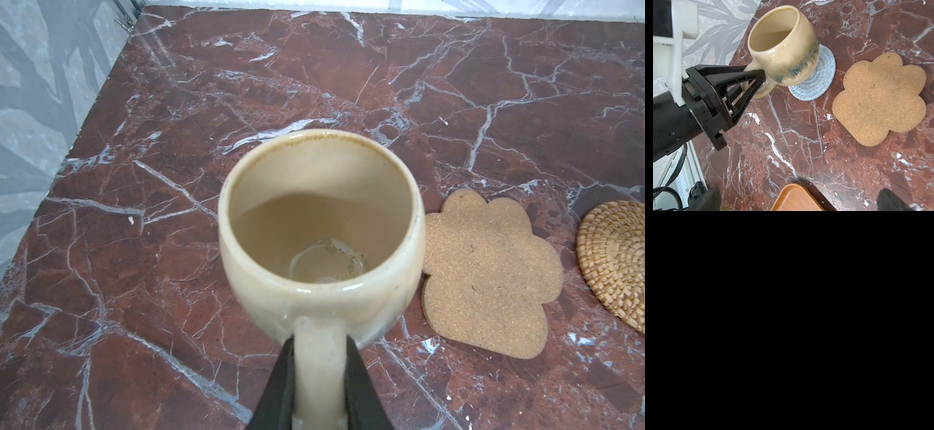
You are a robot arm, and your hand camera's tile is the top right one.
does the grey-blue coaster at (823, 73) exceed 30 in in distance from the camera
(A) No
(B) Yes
(A)
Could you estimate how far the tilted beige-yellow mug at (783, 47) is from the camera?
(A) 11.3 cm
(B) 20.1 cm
(B)
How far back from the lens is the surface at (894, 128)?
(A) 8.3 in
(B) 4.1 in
(A)
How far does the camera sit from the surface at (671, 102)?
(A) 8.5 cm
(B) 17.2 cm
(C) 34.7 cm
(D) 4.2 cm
(B)
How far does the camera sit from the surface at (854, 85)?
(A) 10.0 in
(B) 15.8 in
(A)
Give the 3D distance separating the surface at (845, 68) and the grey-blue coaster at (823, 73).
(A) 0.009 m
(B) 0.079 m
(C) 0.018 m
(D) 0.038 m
(D)
